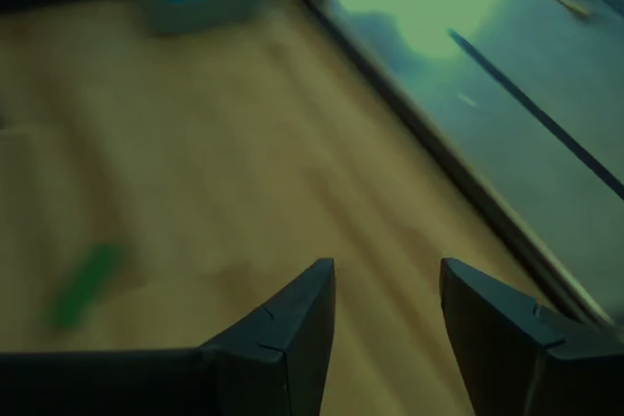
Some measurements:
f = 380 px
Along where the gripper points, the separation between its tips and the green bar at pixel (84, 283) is 181 millimetres.
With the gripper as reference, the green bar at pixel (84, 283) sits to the left.
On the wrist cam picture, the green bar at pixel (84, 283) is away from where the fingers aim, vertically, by 117 millimetres down.
